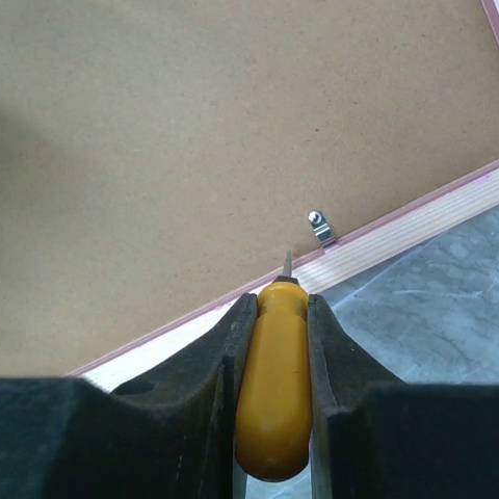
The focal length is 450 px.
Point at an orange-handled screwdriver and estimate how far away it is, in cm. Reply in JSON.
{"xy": [271, 405], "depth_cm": 4.0}
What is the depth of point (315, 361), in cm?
8.7
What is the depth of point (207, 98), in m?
0.205
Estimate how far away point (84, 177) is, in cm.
20.9
